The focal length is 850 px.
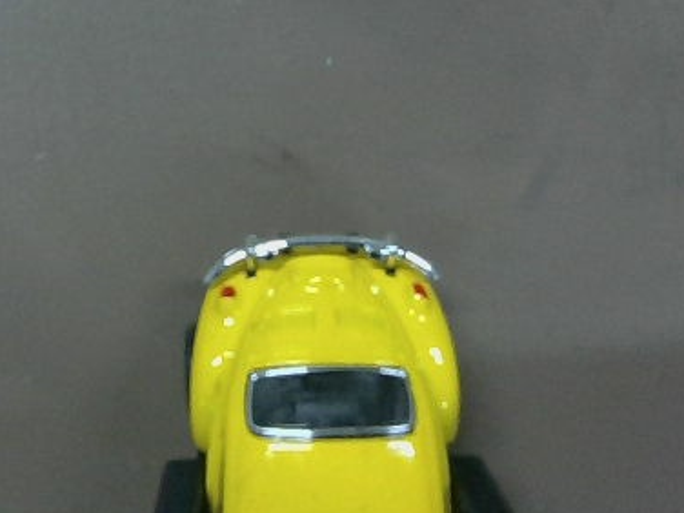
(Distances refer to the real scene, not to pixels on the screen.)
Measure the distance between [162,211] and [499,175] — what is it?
66 mm

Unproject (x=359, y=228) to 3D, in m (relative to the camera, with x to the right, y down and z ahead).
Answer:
(0.003, -0.006, 0.167)

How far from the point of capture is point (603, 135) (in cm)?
16.7

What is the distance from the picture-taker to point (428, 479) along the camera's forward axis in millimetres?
134

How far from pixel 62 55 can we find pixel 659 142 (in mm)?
116

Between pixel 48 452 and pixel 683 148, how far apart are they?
139mm

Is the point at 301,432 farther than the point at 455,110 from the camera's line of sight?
No

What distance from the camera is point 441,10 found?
162mm

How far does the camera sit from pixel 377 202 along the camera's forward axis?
0.166 m

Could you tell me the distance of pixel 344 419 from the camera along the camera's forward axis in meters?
0.134

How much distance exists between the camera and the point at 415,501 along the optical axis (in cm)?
13.2

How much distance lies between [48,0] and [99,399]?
0.079 m

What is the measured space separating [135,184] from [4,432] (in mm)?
57

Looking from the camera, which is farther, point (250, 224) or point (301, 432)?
point (250, 224)

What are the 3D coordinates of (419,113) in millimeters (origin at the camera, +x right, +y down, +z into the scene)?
(15, -28, 164)

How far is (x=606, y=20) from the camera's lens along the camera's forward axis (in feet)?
0.538

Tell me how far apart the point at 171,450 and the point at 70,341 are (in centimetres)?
3.0

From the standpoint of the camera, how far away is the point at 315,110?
0.534 feet

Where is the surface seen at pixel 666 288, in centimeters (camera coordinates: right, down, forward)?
(6.3, 0.6, 17.3)

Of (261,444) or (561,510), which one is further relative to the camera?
(561,510)

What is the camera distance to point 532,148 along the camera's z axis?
0.167m
